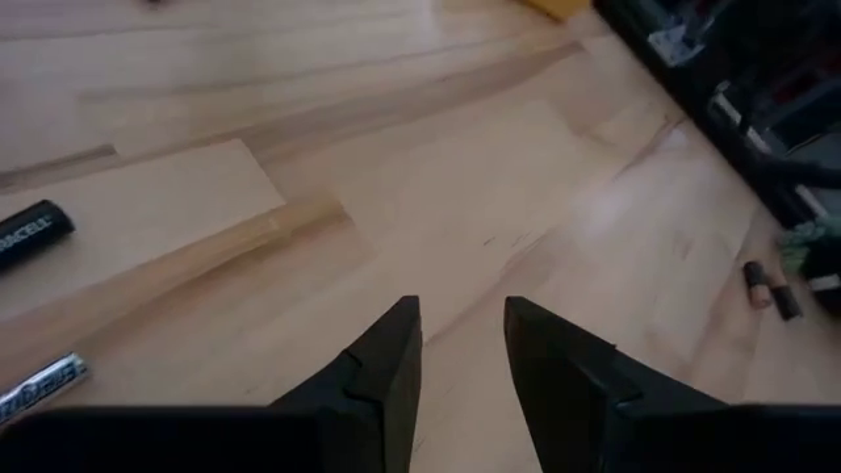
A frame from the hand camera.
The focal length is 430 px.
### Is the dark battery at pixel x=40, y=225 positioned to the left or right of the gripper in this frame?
That's left.

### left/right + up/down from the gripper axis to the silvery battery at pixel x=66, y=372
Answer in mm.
It's 120 millimetres left and 27 millimetres down in the gripper's frame.

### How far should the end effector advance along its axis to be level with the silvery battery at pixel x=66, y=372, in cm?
I'd say 1.1 centimetres.

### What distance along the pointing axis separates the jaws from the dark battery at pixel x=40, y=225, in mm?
Something like 37 millimetres.

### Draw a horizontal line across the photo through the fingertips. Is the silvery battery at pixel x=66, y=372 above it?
No.

